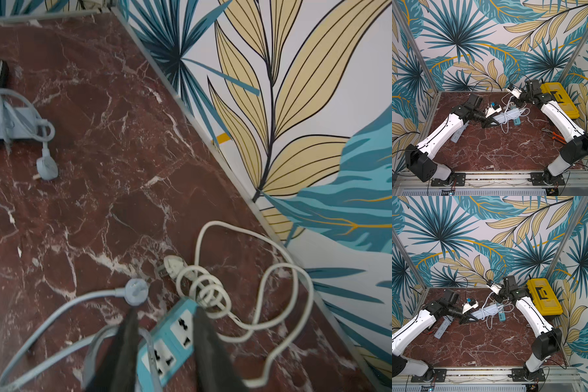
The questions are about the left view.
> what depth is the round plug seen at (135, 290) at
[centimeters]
32.5 cm
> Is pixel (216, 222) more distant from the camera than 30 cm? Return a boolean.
true
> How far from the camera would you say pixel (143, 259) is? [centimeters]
36.7 cm
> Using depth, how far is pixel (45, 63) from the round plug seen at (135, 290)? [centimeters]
47.9 cm
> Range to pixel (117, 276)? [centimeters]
34.1 cm
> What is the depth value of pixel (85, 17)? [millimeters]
528 mm
